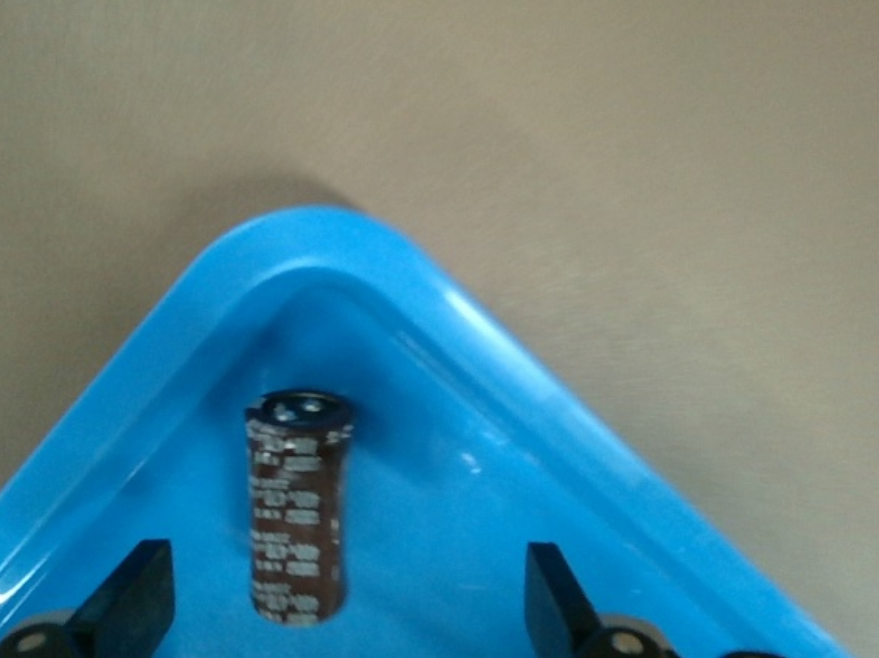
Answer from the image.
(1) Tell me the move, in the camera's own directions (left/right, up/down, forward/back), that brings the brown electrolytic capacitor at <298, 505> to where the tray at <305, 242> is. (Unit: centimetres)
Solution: 0.5 to the right / 6.5 up / 2.2 back
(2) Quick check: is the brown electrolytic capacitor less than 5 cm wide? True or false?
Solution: True
